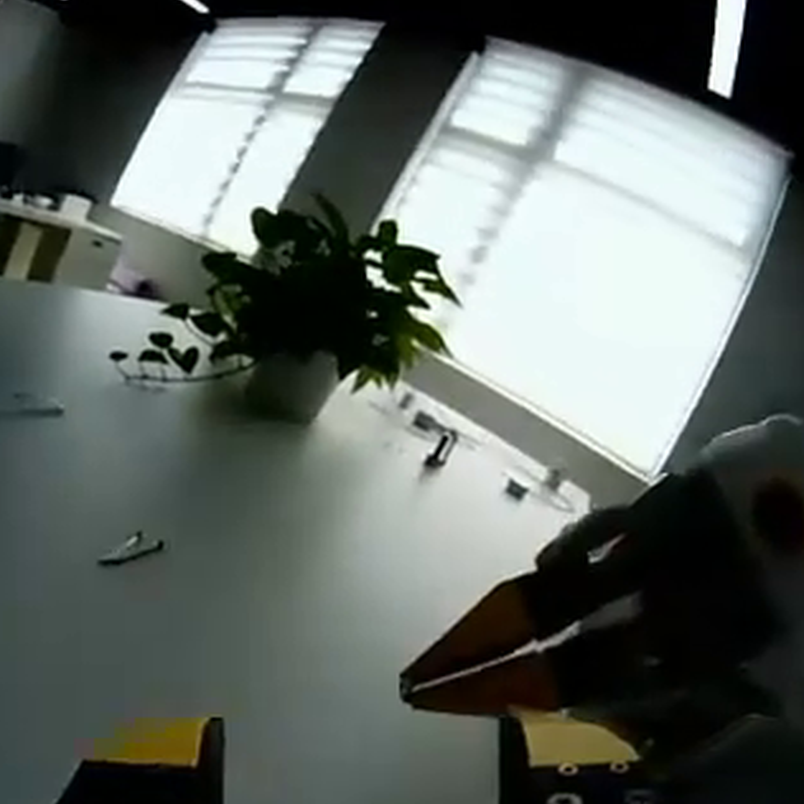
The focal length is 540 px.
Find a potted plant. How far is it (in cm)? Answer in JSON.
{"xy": [326, 306], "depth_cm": 78.5}
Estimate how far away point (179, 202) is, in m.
3.200
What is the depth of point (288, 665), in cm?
34.6
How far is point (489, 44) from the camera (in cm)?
213.7
